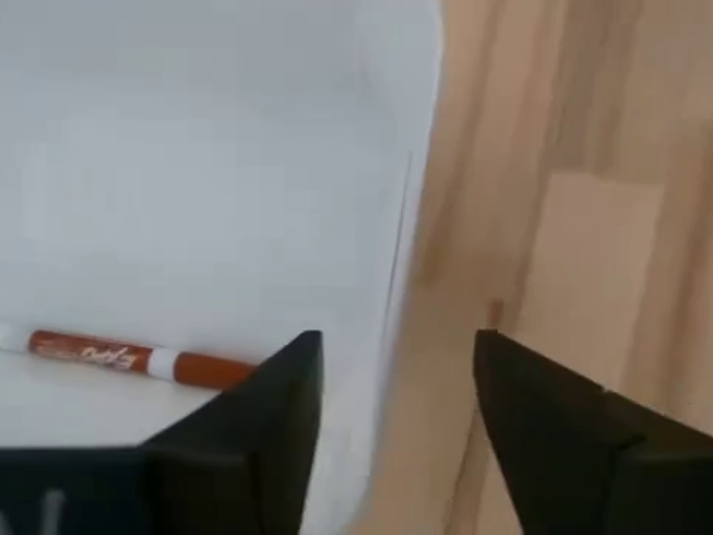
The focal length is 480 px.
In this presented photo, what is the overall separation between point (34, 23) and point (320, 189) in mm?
126

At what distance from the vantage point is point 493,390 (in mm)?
94

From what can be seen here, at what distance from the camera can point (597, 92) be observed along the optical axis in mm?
170

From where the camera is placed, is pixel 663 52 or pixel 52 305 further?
pixel 52 305

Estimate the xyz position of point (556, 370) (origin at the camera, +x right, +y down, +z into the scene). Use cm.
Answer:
(3.5, 1.8, 8.3)

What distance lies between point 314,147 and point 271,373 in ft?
0.378

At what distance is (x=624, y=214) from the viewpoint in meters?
0.172

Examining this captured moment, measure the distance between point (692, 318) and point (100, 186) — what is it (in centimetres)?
22.8

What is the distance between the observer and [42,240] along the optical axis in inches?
7.36

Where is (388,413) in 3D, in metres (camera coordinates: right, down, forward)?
(0.012, 0.056, 0.184)

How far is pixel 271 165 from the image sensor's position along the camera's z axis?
0.591ft

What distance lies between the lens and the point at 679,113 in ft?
0.552

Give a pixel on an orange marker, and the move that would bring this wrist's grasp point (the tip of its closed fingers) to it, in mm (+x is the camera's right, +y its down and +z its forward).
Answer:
(118, 357), offset (-104, 15, 78)

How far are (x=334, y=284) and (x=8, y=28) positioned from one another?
0.521 ft

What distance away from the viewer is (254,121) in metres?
0.179

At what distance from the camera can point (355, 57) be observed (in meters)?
0.175
